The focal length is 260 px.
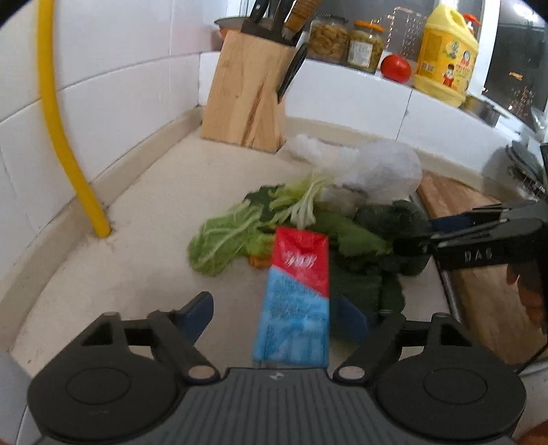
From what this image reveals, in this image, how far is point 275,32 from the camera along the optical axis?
11.45 inches

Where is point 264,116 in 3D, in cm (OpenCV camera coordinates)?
(-1.8, -20.3, 39.1)

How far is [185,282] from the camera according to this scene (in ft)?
0.73

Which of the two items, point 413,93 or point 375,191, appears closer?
point 375,191

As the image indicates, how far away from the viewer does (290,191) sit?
11.60 inches

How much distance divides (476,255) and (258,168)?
0.33m

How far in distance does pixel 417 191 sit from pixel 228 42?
40.1 centimetres

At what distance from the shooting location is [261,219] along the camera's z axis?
28.2 cm

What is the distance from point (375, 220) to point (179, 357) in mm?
227

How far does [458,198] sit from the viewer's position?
14.73 inches

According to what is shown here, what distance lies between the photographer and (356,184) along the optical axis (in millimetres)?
259

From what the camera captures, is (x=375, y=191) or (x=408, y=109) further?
(x=408, y=109)

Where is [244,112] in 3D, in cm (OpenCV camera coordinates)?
(-5.3, -21.4, 39.3)

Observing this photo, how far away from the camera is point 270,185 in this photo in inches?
14.00

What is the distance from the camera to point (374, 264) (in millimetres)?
242

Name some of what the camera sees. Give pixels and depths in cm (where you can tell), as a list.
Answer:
- yellow bottle (445, 55): 31.8 cm
- greens (239, 233): 23.4 cm
- carton (294, 294)

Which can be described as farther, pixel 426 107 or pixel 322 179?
pixel 426 107

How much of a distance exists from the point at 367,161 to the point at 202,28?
0.44 meters
